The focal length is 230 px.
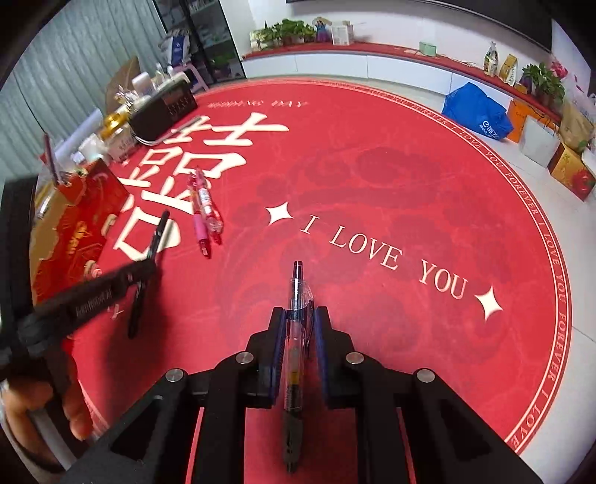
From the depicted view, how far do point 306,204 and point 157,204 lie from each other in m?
0.20

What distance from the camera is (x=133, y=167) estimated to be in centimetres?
34.2

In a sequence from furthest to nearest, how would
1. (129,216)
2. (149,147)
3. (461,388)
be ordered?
(149,147) > (129,216) > (461,388)

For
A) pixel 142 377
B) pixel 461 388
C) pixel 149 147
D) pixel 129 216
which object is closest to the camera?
pixel 461 388

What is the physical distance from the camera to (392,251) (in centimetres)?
16.6

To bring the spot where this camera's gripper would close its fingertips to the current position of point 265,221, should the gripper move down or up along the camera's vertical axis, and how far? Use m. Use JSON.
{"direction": "up", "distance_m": 0.066}

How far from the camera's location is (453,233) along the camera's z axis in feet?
0.53

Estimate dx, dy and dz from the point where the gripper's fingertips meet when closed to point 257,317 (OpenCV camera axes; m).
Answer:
(-0.032, 0.009, 0.030)

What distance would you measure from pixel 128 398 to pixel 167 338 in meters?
0.08

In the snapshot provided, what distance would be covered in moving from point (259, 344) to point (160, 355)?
0.14m

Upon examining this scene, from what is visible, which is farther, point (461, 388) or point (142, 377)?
point (142, 377)

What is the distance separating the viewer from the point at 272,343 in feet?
0.27

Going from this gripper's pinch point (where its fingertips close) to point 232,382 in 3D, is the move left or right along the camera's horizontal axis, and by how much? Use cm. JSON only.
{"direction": "left", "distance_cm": 2.2}

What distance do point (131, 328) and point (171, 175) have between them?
0.22 meters

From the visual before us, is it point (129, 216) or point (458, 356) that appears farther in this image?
point (129, 216)

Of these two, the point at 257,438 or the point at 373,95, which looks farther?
the point at 373,95

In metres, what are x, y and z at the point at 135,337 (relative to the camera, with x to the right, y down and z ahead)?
(-0.158, 0.079, 0.166)

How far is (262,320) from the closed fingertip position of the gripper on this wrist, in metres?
0.04

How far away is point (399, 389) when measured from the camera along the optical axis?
0.201 ft

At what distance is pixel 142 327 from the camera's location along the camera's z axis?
0.561ft

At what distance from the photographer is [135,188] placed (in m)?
0.29

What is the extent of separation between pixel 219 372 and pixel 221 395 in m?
0.01

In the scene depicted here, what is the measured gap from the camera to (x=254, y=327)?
15.6 centimetres

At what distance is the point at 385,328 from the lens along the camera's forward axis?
140 millimetres

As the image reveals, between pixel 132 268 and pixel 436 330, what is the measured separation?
23.9 cm

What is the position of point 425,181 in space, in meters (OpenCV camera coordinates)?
(0.123, -0.073, 0.194)

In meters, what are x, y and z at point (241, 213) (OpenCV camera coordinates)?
(-0.057, -0.039, 0.212)
